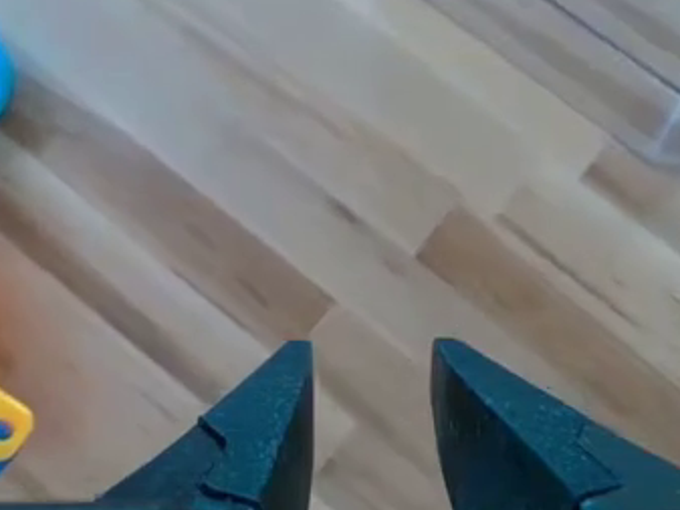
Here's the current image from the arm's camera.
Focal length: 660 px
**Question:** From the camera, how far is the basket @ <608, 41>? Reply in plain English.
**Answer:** Close to 37.0 cm.

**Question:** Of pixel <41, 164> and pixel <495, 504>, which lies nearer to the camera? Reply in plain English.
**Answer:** Pretty sure it's pixel <495, 504>.

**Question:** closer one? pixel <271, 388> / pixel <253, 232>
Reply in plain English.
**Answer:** I'd say pixel <271, 388>.

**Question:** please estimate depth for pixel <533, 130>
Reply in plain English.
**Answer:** Roughly 36.5 cm.

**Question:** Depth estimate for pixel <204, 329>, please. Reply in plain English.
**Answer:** 35.5 cm.

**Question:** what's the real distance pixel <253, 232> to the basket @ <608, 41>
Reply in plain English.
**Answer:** About 22.5 cm.

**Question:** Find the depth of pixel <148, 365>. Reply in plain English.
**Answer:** It's 35.3 cm away.

